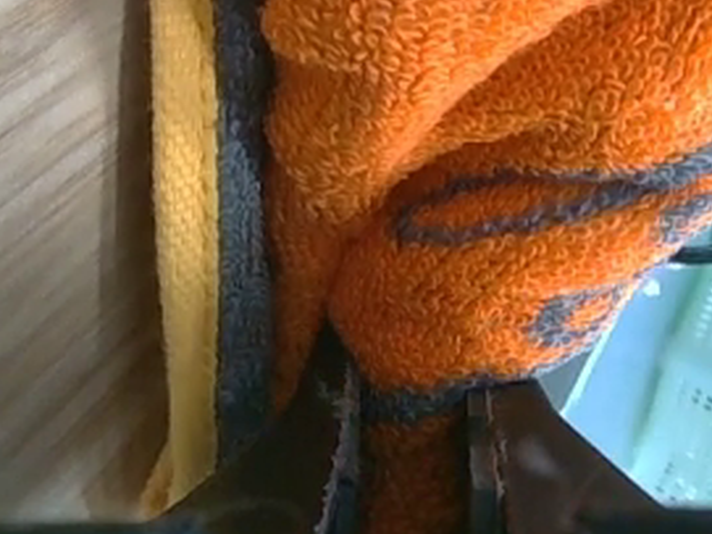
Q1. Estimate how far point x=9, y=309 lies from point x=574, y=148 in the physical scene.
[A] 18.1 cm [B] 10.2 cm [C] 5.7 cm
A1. [C]

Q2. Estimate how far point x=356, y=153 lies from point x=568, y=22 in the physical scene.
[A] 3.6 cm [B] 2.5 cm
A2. [B]

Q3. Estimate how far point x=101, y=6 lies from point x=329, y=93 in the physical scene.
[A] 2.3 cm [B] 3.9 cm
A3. [A]

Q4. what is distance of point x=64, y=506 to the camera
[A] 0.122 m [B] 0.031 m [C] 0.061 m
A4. [A]

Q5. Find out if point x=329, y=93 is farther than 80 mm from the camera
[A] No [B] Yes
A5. [B]

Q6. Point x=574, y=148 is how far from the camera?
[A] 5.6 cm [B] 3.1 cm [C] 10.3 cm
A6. [C]

